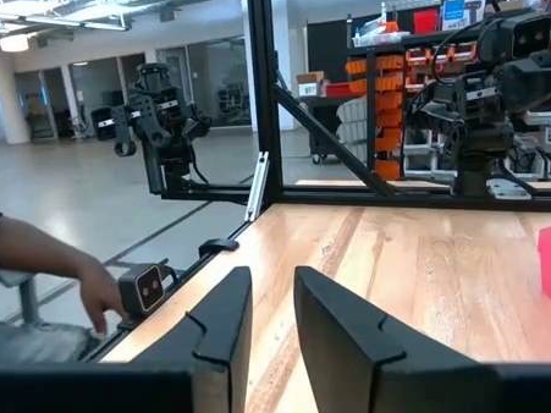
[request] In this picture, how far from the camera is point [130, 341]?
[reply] around 397 mm
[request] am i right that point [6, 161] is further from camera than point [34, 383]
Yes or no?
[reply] yes
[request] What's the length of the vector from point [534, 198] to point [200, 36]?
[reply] around 4944 mm
